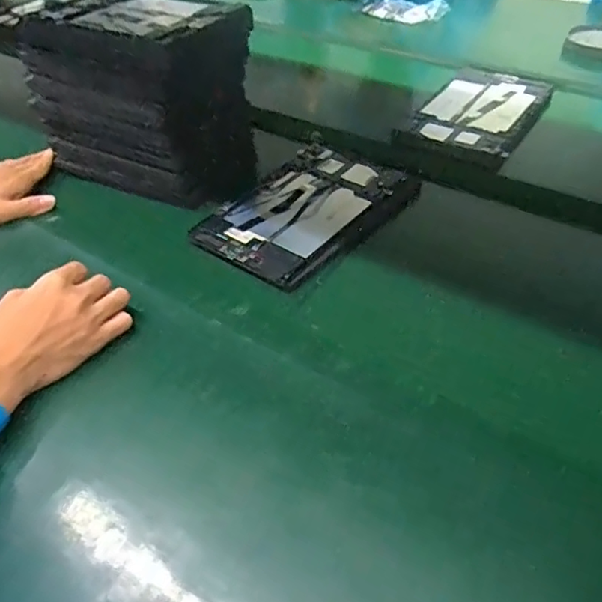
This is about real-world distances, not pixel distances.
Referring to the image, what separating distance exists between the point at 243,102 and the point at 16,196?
1.015ft

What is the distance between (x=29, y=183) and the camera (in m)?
0.701

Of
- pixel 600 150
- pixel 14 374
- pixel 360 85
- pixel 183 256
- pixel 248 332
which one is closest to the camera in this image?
pixel 14 374

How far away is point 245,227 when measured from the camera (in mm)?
631

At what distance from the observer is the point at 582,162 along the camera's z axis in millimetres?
1084

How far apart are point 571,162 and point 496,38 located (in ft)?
1.151

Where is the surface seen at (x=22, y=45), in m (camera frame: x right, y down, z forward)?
(-0.339, -0.311, 0.662)

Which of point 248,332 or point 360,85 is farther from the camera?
point 360,85

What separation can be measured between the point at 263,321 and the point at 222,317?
0.041 meters

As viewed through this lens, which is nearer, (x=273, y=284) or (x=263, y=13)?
(x=273, y=284)

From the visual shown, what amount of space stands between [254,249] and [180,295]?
0.314ft

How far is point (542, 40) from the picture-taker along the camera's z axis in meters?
1.195

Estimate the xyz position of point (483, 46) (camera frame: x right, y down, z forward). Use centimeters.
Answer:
(41.4, -57.7, 123.7)

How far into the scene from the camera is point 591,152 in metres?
1.069

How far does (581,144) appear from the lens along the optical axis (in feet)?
3.528

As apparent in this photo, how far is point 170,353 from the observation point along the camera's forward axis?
19.80 inches

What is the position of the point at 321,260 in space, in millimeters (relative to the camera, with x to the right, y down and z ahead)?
(22, -43, 581)

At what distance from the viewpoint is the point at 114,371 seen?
493 mm

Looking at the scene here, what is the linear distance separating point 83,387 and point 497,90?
715 mm

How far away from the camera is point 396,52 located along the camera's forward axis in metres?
1.267

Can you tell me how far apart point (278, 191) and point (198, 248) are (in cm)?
13.3

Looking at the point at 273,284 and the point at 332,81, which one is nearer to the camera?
the point at 273,284

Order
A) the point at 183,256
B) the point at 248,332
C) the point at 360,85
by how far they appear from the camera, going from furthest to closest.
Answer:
1. the point at 360,85
2. the point at 183,256
3. the point at 248,332
